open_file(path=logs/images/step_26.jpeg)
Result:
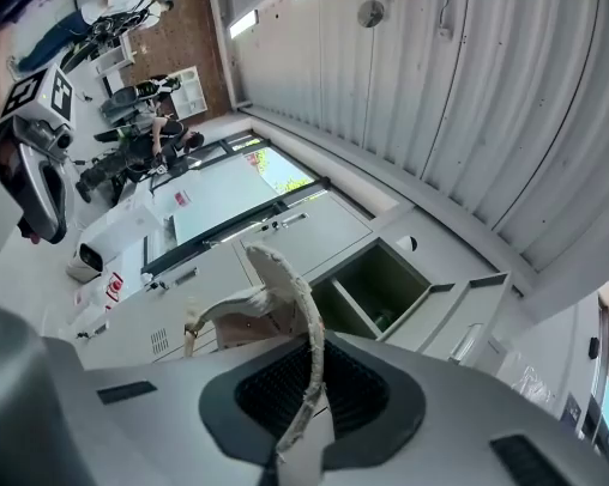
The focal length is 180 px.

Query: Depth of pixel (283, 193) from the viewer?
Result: The depth is 216.4 cm.
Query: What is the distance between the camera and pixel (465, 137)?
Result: The depth is 87.0 cm.
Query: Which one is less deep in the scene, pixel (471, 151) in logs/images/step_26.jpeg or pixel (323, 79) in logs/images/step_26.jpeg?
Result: That's pixel (471, 151) in logs/images/step_26.jpeg.
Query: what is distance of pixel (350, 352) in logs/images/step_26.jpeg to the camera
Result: It's about 7.9 cm away.
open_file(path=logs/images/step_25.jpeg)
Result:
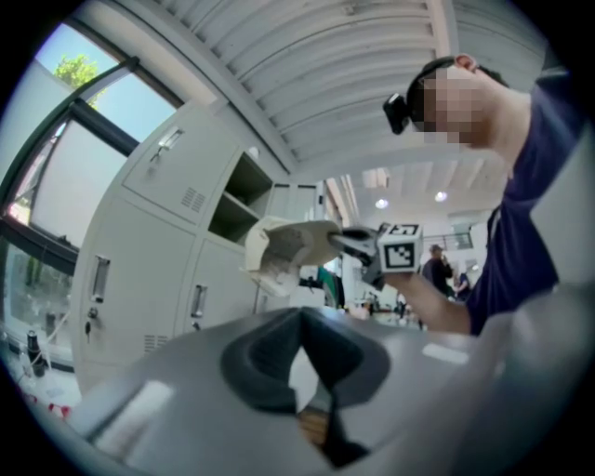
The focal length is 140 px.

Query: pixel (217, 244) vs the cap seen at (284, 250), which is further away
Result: The farther one is pixel (217, 244).
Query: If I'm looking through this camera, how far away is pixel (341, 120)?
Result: Around 123.8 cm.
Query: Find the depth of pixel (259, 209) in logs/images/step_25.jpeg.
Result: Somewhere near 77.1 cm.
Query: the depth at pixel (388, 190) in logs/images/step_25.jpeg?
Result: Roughly 447.2 cm.
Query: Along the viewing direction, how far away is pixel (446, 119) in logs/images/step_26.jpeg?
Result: About 91.7 cm from the camera.
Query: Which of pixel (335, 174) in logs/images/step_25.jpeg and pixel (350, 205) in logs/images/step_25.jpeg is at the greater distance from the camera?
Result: Probably pixel (350, 205) in logs/images/step_25.jpeg.
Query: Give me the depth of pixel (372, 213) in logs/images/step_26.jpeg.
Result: The camera is 172.7 cm from pixel (372, 213) in logs/images/step_26.jpeg.
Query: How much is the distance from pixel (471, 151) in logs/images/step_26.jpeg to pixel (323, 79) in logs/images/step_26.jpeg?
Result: Estimated: 178.6 cm.
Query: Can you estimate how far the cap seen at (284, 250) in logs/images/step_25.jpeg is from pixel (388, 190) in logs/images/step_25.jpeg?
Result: Approximately 555.2 cm.
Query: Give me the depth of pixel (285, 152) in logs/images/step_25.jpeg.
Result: Roughly 158.2 cm from the viewpoint.
